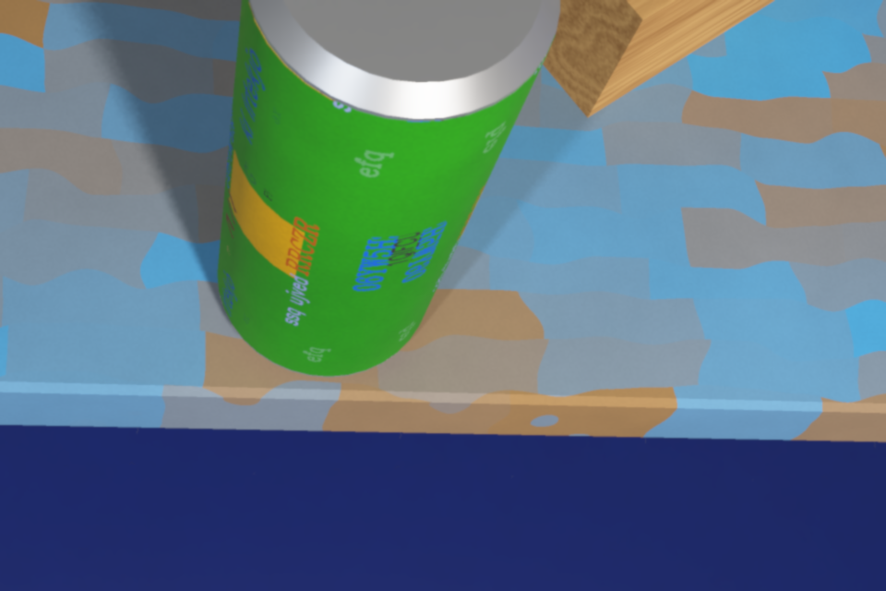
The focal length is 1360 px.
* **lens-to-can at (362, 163) distance:** 23.0 centimeters.
* **farther of the surface at (183, 547) and the surface at (332, 335):** The surface at (183, 547).
* **the surface at (507, 349) vs the surface at (76, 562) nearer:** The surface at (507, 349).
* **straight-line distance the surface at (507, 349) to the can at (362, 163):** 12.5 centimeters.
* **depth of the surface at (492, 14):** 22.1 centimeters.
